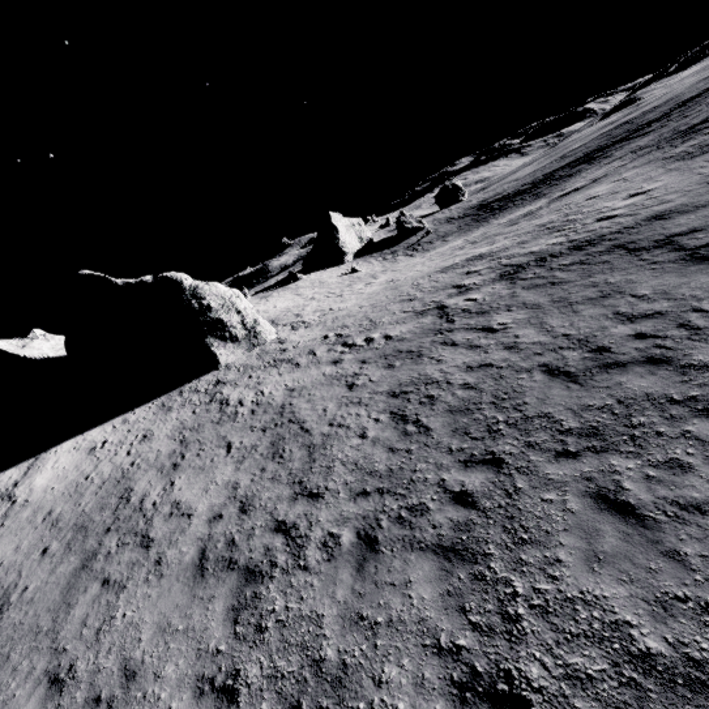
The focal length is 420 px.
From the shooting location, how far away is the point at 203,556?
9.25 meters

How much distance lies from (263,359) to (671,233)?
1786 centimetres

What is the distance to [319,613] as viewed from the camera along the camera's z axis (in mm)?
6640

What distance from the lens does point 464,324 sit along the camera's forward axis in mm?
15128

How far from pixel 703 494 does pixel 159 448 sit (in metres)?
16.3

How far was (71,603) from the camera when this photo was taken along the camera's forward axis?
957 cm

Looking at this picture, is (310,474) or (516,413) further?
(310,474)

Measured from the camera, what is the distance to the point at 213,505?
11049mm

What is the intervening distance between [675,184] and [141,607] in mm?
24546

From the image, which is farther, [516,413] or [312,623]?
[516,413]

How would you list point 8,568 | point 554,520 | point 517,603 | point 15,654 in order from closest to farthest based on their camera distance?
point 517,603
point 554,520
point 15,654
point 8,568

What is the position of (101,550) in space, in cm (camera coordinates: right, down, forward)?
(-688, 534, 1115)

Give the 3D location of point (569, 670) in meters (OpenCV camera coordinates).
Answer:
(2.40, 3.52, 4.46)

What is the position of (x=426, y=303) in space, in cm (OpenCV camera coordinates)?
(338, -236, 1981)

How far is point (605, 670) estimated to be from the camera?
4325 mm

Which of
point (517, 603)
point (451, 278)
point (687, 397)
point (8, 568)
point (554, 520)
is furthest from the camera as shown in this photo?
point (451, 278)

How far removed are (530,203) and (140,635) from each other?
49.4 metres

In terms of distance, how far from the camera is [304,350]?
20.8 metres

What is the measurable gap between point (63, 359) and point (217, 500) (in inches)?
757

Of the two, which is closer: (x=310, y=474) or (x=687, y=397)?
(x=687, y=397)

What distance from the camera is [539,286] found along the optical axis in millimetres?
15152

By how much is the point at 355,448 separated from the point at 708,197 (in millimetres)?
15533

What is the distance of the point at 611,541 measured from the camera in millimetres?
5574
